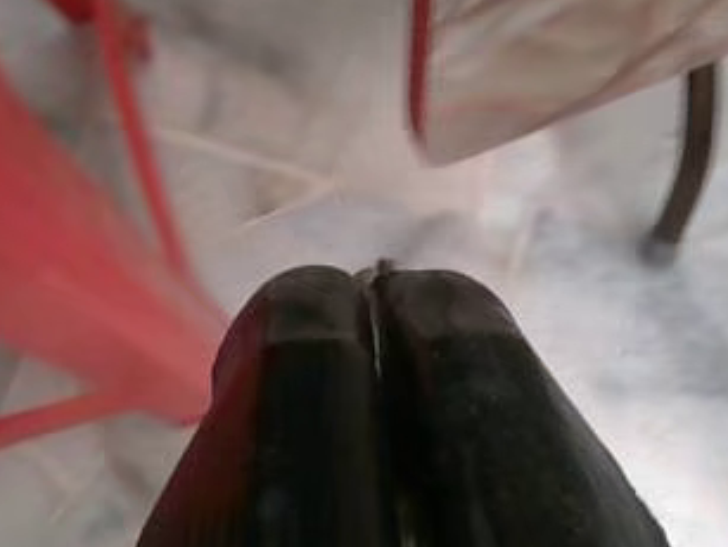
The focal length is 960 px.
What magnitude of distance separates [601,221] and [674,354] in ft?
0.358

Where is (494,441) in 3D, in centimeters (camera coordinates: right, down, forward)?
(0.9, 1.1, 6.4)

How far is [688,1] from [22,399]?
1.750ft

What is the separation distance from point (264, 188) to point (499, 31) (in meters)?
0.423

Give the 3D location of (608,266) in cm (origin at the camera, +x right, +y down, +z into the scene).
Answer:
(17.9, -0.5, 71.2)

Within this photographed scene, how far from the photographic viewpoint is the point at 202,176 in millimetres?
739

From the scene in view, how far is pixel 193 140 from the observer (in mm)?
749

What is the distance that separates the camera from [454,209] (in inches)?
28.53

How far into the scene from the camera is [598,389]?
2.270 feet

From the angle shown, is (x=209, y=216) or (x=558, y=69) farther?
(x=209, y=216)

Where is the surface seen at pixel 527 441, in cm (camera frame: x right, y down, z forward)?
(1.1, 1.1, 6.4)

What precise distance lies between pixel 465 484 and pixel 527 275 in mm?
658

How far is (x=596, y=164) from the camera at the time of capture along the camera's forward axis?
0.732 m

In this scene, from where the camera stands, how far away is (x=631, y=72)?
0.425 meters

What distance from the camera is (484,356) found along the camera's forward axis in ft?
0.235

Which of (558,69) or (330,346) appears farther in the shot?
(558,69)

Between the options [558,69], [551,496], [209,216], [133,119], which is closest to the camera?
[551,496]

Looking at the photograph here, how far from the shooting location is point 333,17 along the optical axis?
0.780 m

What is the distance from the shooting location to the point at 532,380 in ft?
0.231

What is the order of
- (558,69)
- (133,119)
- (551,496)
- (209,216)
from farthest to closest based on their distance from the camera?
1. (209,216)
2. (133,119)
3. (558,69)
4. (551,496)

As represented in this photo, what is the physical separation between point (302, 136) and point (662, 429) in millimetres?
342

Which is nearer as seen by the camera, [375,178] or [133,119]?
[133,119]

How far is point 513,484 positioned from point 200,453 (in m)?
0.022
